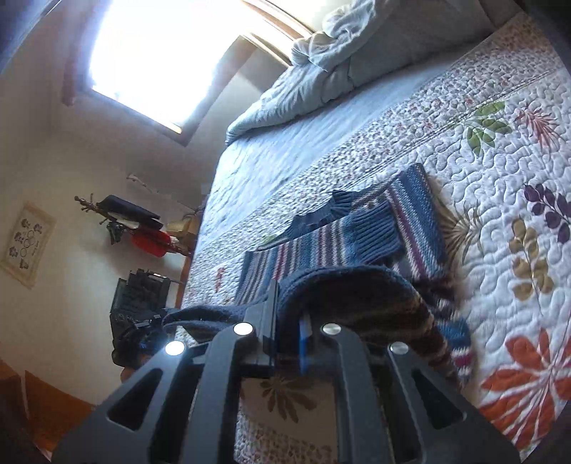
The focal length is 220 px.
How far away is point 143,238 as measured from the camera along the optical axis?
2067 mm

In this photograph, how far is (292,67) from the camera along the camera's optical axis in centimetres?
98.2

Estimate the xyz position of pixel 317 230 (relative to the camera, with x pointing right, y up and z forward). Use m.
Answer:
(0.060, 0.007, 0.429)

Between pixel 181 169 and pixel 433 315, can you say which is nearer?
pixel 433 315

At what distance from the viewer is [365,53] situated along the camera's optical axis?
0.417 meters

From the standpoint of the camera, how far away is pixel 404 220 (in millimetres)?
273

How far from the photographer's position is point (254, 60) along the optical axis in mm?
1369

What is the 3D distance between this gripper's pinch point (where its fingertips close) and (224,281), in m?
0.630

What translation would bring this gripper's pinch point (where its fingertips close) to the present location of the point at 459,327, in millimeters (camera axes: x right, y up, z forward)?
(183, -64, 34)

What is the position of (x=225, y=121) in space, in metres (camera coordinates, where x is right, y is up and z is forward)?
(-0.612, 1.100, 1.896)

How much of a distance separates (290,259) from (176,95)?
2.187 metres

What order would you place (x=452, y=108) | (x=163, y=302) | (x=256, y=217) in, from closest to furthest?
(x=452, y=108), (x=256, y=217), (x=163, y=302)

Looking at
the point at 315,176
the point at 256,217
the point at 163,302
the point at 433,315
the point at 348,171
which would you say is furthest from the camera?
the point at 163,302

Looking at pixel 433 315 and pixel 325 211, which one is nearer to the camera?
pixel 433 315

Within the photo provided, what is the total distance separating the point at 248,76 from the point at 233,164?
96.5cm

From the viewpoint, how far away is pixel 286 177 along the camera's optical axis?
2.325 ft

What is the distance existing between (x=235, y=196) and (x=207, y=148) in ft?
4.925

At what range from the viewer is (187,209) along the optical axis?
287.0cm

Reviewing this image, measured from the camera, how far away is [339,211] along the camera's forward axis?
1.358 ft

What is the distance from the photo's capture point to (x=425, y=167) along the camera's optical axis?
0.287 meters

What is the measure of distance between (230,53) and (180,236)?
2101 mm

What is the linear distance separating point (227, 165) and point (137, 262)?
1.751m

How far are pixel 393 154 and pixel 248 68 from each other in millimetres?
1728

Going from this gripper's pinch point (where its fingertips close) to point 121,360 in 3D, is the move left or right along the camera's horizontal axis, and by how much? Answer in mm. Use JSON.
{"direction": "left", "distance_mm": 340}

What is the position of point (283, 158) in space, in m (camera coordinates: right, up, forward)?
(-0.012, 0.281, 0.789)

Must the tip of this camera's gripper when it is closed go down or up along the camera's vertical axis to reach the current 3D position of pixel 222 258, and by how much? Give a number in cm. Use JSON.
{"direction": "down", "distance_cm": 6.0}

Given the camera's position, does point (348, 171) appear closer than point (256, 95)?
Yes
